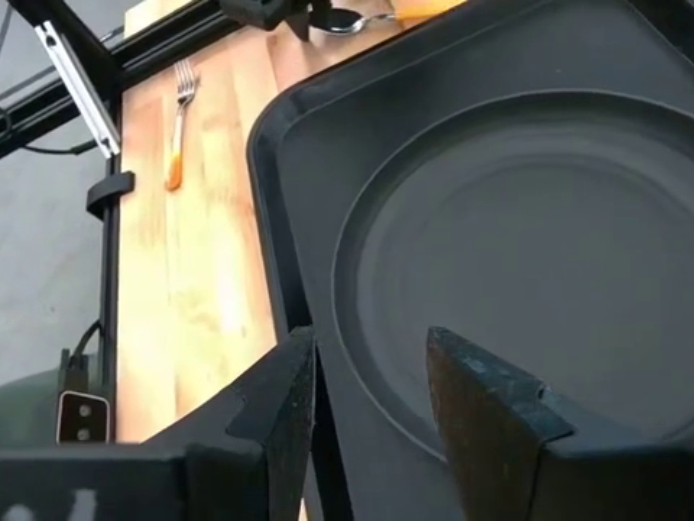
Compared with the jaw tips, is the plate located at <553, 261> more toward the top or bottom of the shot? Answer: top
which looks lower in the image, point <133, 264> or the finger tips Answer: the finger tips
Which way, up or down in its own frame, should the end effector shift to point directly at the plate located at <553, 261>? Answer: down
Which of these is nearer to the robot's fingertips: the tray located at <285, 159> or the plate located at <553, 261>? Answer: the plate
